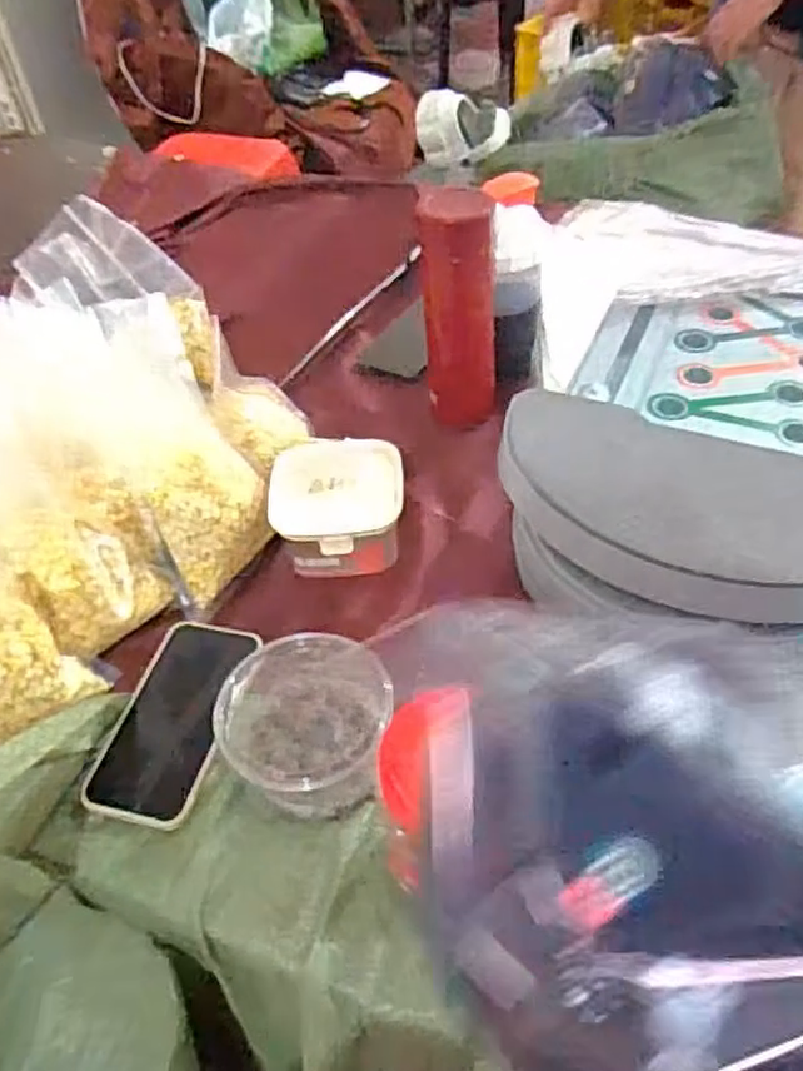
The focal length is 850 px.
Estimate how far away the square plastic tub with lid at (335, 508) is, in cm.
74.3
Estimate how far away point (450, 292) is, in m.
0.761
